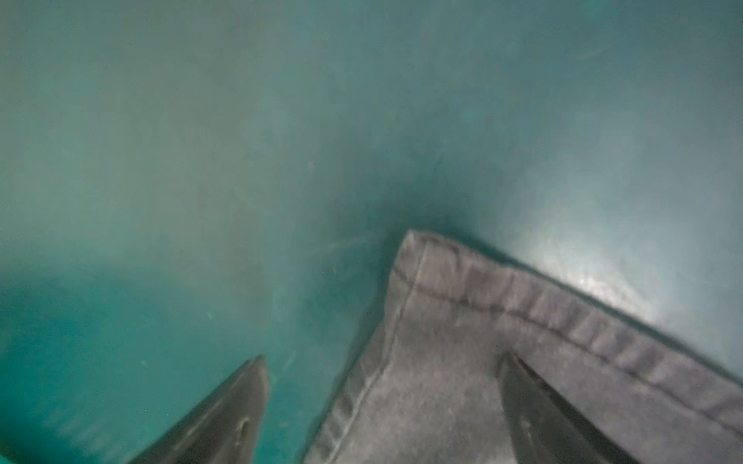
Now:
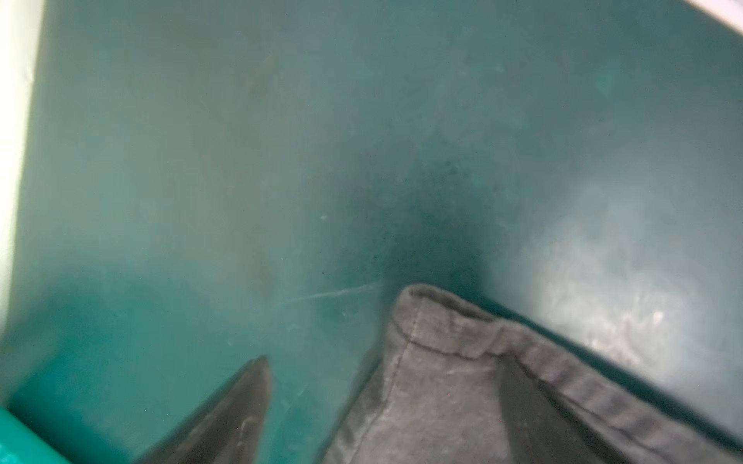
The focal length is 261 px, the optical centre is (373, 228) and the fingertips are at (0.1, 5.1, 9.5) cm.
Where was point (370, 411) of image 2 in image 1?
[370, 372]
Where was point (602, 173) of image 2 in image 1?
[591, 103]
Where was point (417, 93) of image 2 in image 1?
[406, 25]
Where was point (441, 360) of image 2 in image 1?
[447, 308]
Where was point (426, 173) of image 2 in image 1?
[417, 110]
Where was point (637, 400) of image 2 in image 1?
[640, 333]
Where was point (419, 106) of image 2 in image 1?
[408, 39]
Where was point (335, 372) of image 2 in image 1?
[328, 337]
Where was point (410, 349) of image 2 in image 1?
[414, 297]
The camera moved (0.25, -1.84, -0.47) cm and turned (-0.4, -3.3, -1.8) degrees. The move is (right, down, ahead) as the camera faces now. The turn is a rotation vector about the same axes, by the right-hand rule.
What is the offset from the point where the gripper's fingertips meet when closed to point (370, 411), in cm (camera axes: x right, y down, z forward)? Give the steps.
Same point in image 1: (370, 372)
Lens distortion: small, but non-square pixels can throw off triangulation
Depth by eye ≈ 11.6 cm
Right of the camera ≈ -0.1 cm
Down from the camera ≈ 7.6 cm
Offset = (right, down, depth) − fingertips = (-0.1, 7.6, 11.6) − (0.1, 5.1, 9.5) = (-0.2, 2.5, 2.1) cm
Is that point where the fingertips would close? no
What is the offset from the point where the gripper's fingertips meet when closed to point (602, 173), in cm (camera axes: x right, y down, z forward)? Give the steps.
Same point in image 1: (591, 103)
Lens distortion: small
Corrected for the turn = (591, 103) rotated by (0.4, 3.3, 1.8) degrees = (623, 102)
Parallax in y = 102 − 173 = -71 px
Pixels from centre = 102 − 228 = -126 px
Depth = (focal length × move down − pixels from centre × move ahead) / parallax = (261 × (-1.84) − (-126) × (-0.47)) / (-71) = (-480.24 − 59.22) / (-71) = -539.46 / (-71) = 7.6 cm
Right of the camera = (x − centre x) × depth / focal length = (602 − 373) × 7.6 / 261 = 6.7 cm
Down from the camera = (y − centre y) × depth / focal length = (173 − 228) × 7.6 / 261 = -1.6 cm
Offset = (right, down, depth) − fingertips = (6.7, -1.6, 7.6) − (0.1, 5.1, 9.5) = (6.6, -6.7, -1.9) cm
Is that point where the fingertips would close? no
